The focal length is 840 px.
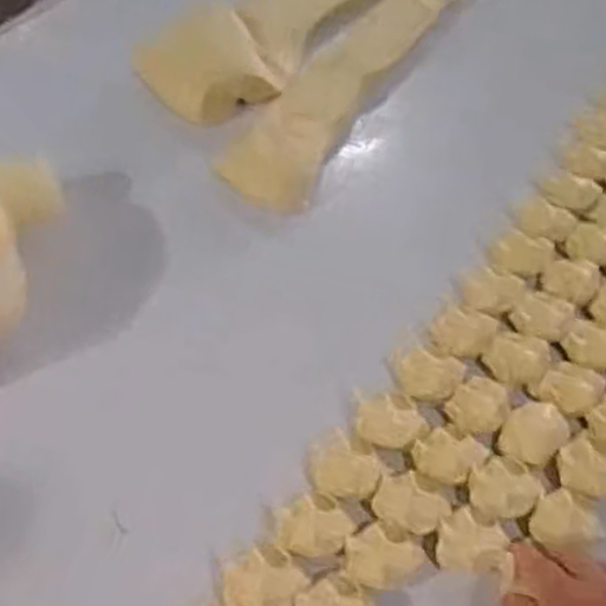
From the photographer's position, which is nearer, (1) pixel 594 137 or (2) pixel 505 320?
(2) pixel 505 320

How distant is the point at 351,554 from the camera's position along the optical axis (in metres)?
0.579

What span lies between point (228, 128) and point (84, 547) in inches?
16.21

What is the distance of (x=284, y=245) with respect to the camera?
0.749 m

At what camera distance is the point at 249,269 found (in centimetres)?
73.2

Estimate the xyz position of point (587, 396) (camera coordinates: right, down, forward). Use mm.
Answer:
(227, 74, 659)

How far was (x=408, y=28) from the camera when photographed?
93.2 centimetres

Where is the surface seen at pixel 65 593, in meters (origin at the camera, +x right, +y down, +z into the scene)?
(-0.156, 0.192, 0.569)

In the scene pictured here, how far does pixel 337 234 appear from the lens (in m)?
0.766

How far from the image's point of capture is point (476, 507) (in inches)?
23.68

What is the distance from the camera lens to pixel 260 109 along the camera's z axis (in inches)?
32.74

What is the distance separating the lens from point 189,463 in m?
0.641

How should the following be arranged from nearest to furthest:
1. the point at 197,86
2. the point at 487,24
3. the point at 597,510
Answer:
the point at 597,510 → the point at 197,86 → the point at 487,24

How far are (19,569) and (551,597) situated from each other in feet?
1.136

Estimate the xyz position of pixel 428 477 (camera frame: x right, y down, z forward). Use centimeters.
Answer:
(9.2, 12.8, 61.5)

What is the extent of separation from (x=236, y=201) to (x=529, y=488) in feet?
1.175

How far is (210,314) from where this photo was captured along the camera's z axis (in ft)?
2.318

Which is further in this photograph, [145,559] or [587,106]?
[587,106]

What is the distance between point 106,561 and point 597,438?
374 millimetres

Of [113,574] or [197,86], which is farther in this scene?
[197,86]

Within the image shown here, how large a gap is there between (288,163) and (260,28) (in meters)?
0.183

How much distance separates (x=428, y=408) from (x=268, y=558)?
181mm

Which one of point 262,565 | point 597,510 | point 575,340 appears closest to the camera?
point 262,565
